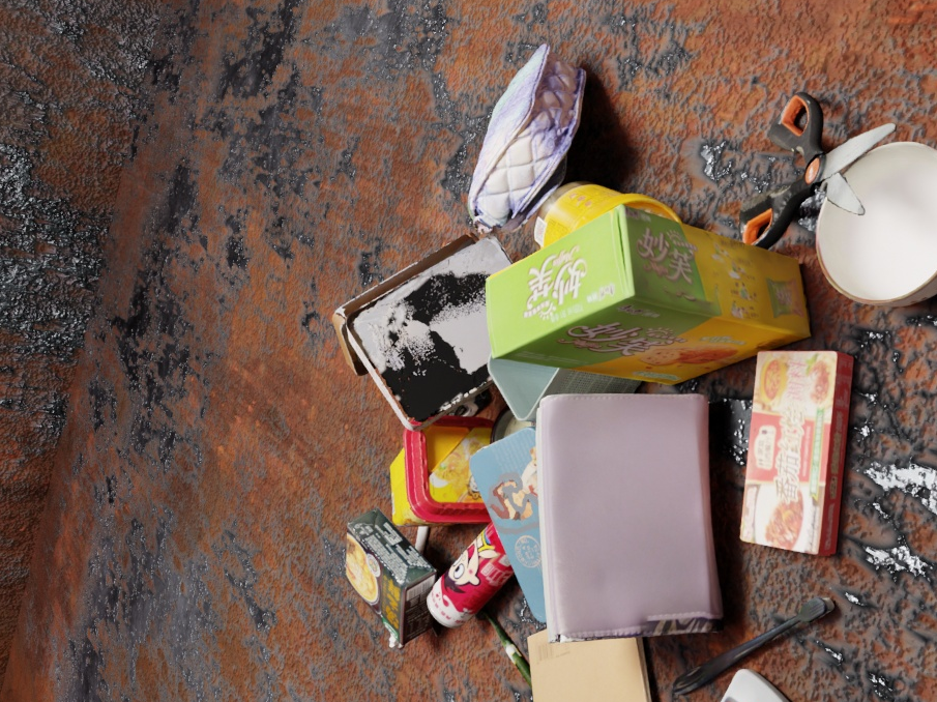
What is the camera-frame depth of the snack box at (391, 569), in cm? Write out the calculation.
Edge pixels: (354, 519), (429, 628)
Actual span across the view ~ 14.7 cm
Apparent span = sqrt((429 - 354)**2 + (628 - 519)**2) = 132 px
Focal length ~ 950 px
Distance from the camera = focal length * actual span / apparent span = 950 * 14.7 / 132 = 105.8 cm
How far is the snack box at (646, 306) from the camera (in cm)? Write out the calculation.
Edge pixels: (485, 283), (810, 332)
Actual span across the view ~ 25.8 cm
Apparent span = sqrt((810 - 485)**2 + (332 - 283)**2) = 329 px
Distance from the camera = focal length * actual span / apparent span = 950 * 25.8 / 329 = 74.5 cm
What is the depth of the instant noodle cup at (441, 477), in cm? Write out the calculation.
Edge pixels: (444, 416), (444, 525)
Actual span across the view ~ 11.8 cm
Apparent span = 525 - 416 = 109 px
Distance from the camera = focal length * actual span / apparent span = 950 * 11.8 / 109 = 102.8 cm
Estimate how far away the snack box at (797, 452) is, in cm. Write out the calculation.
Edge pixels: (806, 350), (786, 549)
Actual span across the view ~ 15.4 cm
Apparent span = sqrt((806 - 786)**2 + (549 - 350)**2) = 200 px
Distance from the camera = focal length * actual span / apparent span = 950 * 15.4 / 200 = 73.2 cm
